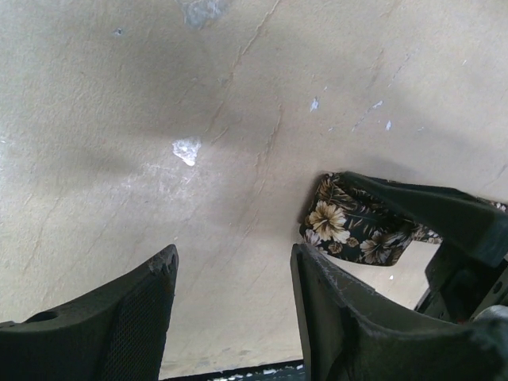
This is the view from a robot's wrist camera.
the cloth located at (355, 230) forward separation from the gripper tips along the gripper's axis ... 49 millimetres
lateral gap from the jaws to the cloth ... 70 millimetres to the right
